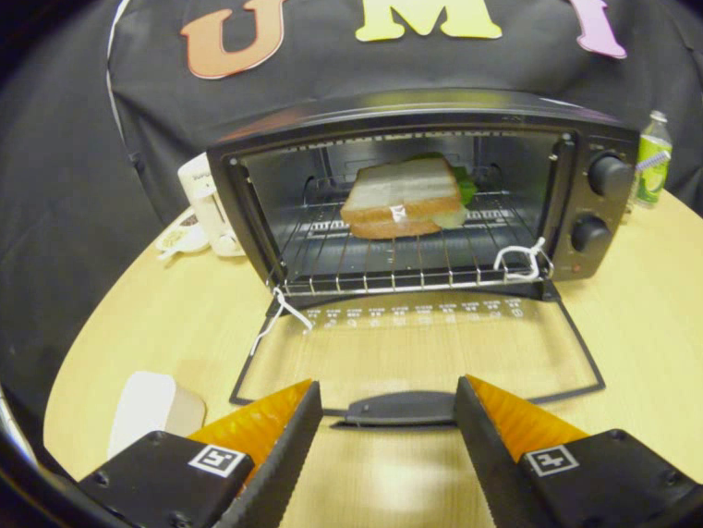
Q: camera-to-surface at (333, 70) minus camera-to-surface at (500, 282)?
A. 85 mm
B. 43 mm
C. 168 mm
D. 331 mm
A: D
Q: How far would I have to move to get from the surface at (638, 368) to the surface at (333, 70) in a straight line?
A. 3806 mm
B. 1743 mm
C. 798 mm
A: C
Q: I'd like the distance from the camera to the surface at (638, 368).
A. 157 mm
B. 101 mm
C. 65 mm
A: A
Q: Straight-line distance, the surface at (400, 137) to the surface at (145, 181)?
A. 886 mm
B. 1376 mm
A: A
